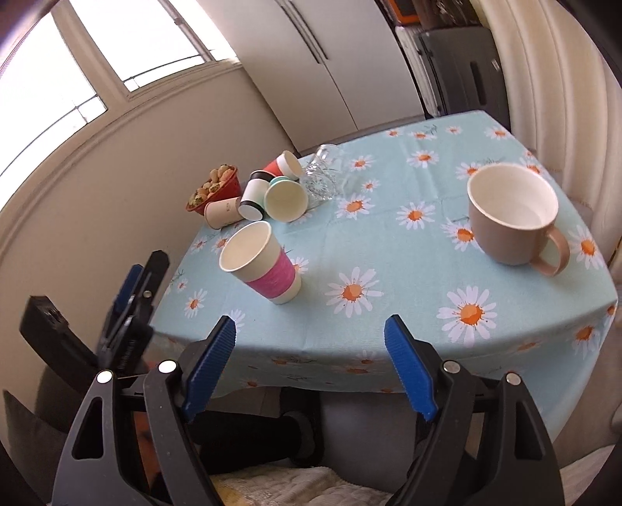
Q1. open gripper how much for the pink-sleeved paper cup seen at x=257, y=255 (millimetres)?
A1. 59 millimetres.

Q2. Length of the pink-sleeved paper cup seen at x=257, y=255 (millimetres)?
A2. 104 millimetres.

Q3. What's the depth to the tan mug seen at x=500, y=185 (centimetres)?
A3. 18.3 centimetres.

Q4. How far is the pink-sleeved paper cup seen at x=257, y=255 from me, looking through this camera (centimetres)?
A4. 24.1 centimetres.

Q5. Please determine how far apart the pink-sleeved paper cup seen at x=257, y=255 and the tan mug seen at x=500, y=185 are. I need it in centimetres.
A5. 27.1 centimetres.

